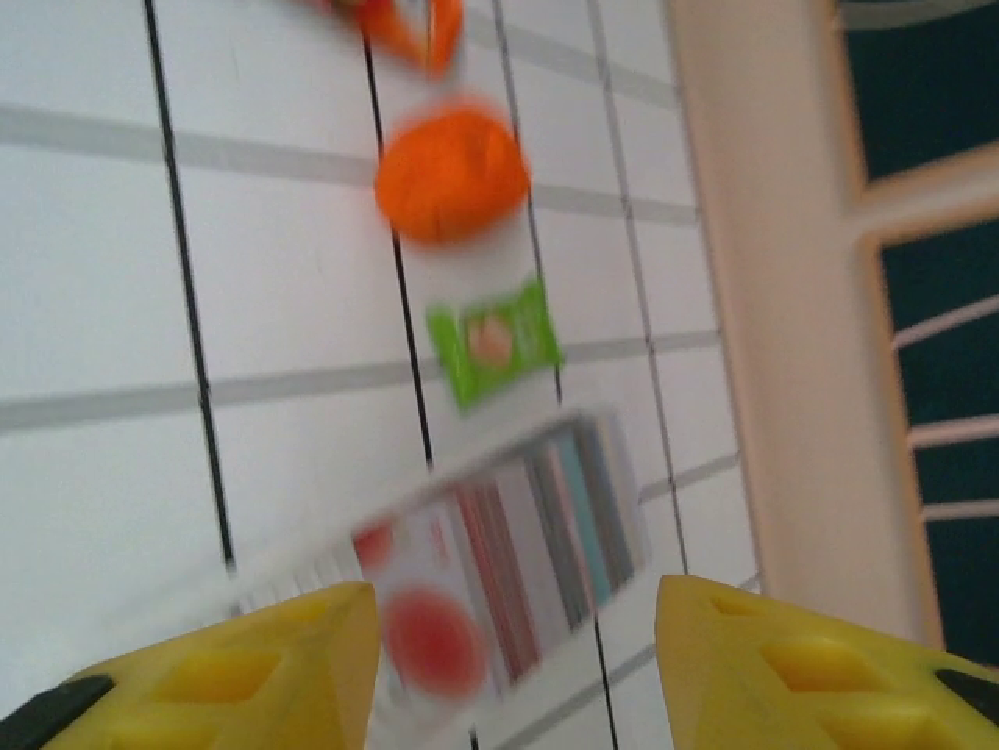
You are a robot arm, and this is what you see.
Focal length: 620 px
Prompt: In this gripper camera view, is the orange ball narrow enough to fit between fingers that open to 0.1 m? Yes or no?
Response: yes

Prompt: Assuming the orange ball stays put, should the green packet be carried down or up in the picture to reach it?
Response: up

